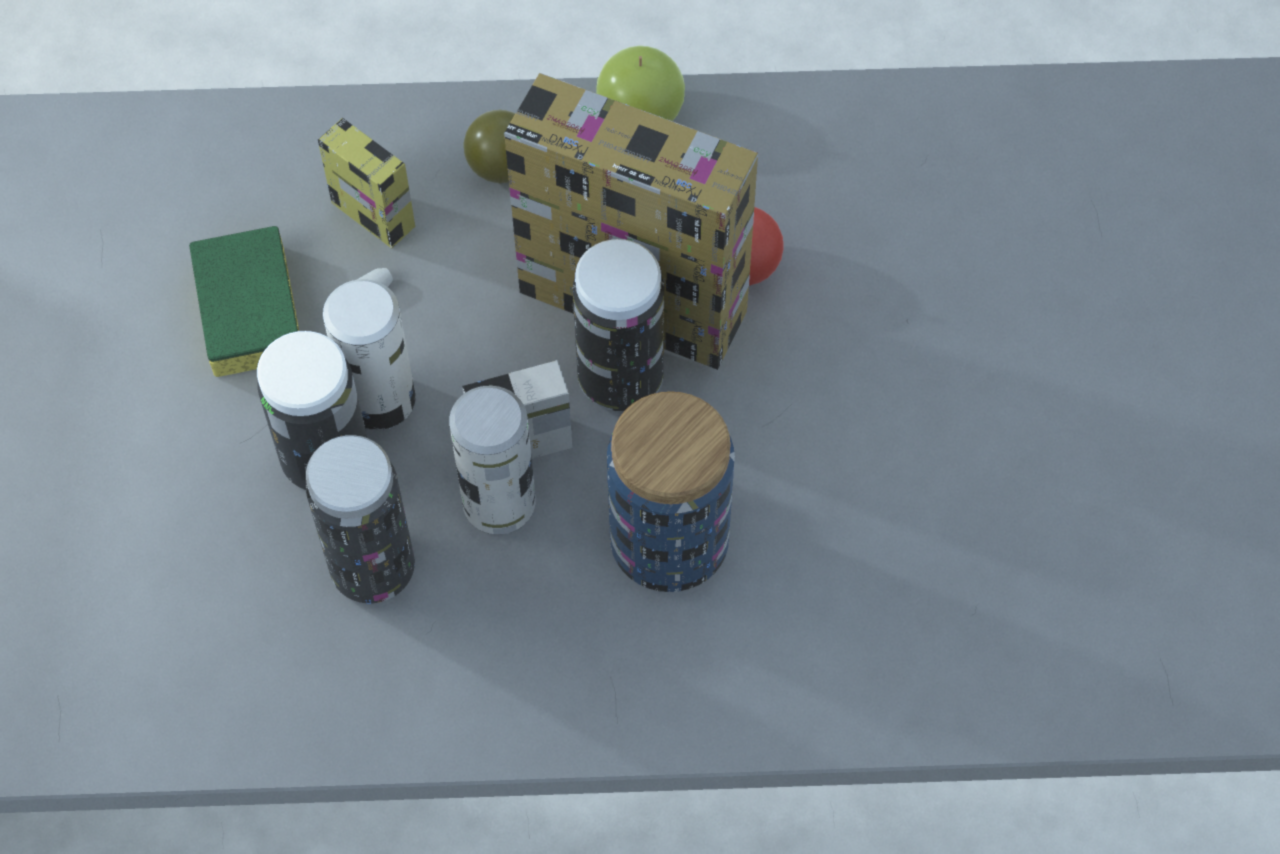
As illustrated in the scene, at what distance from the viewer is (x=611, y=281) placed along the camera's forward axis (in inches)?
62.70

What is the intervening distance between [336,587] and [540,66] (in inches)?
50.57

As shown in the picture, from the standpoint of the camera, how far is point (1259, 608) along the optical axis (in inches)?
64.33

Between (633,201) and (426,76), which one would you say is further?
(426,76)

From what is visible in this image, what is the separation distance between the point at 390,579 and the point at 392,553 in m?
0.035

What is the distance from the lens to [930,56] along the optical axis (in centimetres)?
279.7

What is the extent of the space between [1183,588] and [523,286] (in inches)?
21.11

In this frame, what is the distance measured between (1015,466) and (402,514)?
455mm

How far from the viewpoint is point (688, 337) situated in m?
1.704

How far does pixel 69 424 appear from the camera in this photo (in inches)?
67.25

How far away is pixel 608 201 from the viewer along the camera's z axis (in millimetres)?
1591

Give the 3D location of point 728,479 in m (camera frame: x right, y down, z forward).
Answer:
(0.059, 0.035, 1.534)

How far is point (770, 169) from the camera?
1813 millimetres

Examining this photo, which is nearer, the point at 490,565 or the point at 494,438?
the point at 494,438

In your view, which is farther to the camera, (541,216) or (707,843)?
(707,843)

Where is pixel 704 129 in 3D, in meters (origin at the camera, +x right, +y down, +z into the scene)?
(0.051, -0.237, 1.831)

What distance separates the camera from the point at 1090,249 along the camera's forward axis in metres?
1.776
